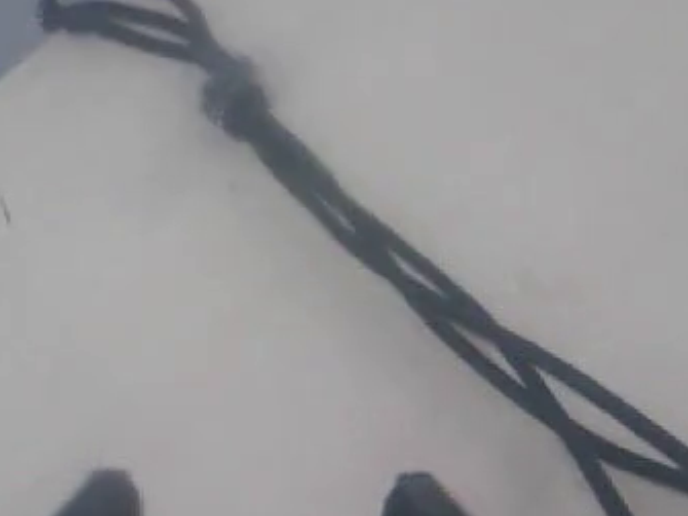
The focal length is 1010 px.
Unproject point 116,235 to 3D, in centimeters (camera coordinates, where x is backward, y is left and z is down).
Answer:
(-47.3, 10.8, -1.1)

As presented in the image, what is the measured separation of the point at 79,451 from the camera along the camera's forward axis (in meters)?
0.416

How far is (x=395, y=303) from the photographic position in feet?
1.346

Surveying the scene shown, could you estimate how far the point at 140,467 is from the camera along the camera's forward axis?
404 mm

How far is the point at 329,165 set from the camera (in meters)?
0.455

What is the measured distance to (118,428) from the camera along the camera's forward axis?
417 millimetres

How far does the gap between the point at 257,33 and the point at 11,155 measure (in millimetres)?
143

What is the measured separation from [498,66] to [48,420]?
9.88 inches

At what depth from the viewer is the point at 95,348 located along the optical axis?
1.447ft

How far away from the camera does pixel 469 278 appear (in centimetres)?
40.6

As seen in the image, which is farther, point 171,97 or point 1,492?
point 171,97

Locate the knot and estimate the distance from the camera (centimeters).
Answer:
(237, 97), 46.6 centimeters

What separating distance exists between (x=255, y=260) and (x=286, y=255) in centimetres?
1.4

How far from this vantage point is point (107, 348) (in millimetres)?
439

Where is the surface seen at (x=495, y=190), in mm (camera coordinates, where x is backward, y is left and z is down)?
(-425, -62, -28)

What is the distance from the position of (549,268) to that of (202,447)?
0.154 m

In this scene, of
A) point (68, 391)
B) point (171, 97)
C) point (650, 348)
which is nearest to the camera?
point (650, 348)

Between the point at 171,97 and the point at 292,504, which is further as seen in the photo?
the point at 171,97
